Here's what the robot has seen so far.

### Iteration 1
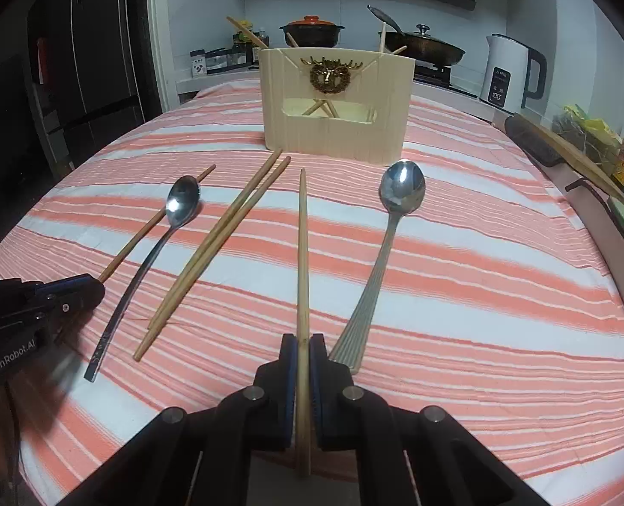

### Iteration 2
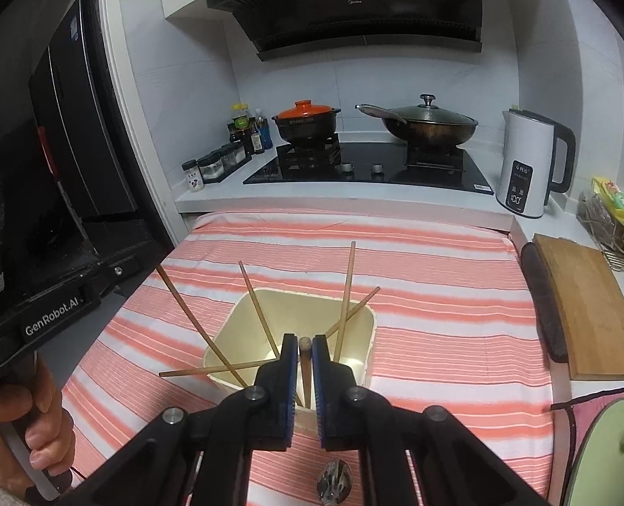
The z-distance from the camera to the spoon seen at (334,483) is 20.0 centimeters.
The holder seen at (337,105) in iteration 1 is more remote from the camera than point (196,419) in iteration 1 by 17.7 centimeters.
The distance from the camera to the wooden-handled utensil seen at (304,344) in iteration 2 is 11.8 centimeters.
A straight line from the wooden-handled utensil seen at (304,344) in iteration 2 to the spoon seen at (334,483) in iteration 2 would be 22.0 centimeters long.
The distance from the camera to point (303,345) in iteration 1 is 12.2 centimeters.
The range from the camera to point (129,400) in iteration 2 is 31.4 centimeters.
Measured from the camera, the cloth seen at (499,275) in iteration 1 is 16.1 centimeters away.
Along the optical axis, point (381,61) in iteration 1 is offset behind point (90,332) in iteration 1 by 7.2 centimeters.
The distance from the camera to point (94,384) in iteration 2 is 33.5 centimeters.
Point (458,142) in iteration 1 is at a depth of 36.0 centimeters.
